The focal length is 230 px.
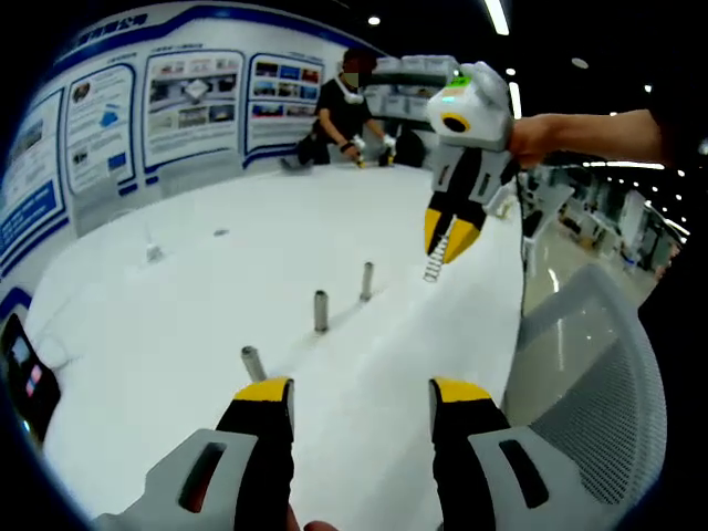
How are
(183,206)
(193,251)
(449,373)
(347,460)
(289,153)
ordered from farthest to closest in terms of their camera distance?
(289,153) → (183,206) → (193,251) → (449,373) → (347,460)

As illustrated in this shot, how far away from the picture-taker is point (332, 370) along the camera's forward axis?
0.762ft

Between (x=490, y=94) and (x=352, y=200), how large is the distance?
24.46 inches

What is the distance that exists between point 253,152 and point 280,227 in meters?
2.012

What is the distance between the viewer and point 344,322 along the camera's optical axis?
29.3 cm

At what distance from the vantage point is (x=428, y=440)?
169 mm

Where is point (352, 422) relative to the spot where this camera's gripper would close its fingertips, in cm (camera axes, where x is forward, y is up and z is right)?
(6.8, -8.0, -0.8)

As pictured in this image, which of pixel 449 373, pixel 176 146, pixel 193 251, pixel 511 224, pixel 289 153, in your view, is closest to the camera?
pixel 449 373

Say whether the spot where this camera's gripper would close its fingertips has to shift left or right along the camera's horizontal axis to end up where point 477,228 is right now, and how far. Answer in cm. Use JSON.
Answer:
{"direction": "right", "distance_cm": 11.0}

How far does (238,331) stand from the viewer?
25.7 cm

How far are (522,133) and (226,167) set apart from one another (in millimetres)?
1148

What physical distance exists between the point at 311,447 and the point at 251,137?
2462 millimetres

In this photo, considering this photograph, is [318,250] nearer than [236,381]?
No

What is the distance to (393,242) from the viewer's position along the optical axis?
0.499 meters

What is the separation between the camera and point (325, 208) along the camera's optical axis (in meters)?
0.646

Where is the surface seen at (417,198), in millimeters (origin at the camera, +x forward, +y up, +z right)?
(855, 280, 231)

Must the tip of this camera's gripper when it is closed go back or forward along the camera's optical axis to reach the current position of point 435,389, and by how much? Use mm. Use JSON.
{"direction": "back", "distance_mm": 25}

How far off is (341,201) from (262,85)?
2015mm

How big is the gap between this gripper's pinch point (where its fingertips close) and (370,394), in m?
0.115

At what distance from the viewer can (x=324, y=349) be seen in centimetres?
25.4

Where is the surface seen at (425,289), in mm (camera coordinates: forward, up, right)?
(369, -29, 110)

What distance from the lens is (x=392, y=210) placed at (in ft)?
2.262

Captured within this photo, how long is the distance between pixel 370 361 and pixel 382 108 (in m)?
2.836

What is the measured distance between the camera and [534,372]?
235 mm

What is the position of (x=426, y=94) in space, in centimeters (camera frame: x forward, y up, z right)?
(277.4, 274.0, 106.7)

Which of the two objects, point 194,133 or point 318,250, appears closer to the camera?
point 318,250

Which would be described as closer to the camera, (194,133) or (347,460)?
(347,460)
